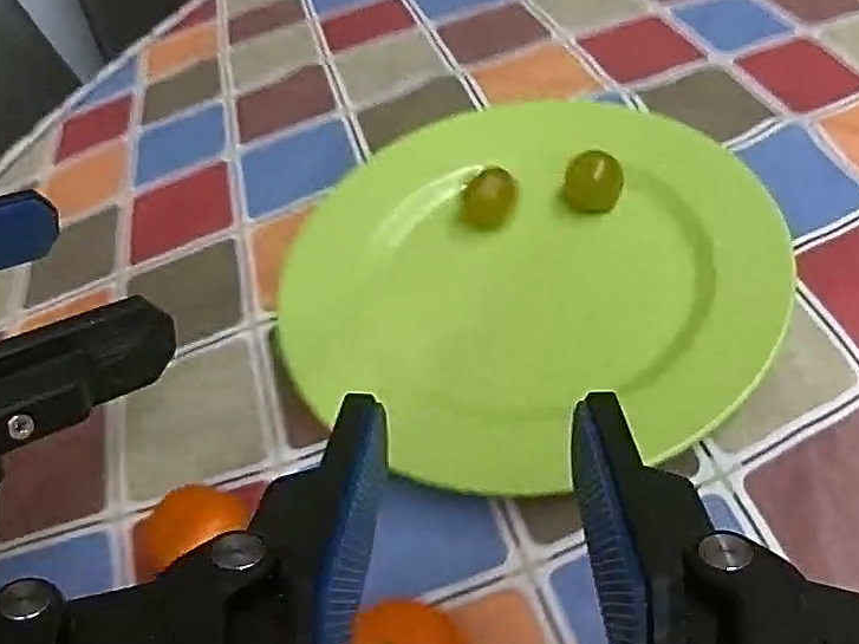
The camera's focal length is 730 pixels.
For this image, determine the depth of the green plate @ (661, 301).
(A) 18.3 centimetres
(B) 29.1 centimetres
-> B
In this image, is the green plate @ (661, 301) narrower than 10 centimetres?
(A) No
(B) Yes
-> A
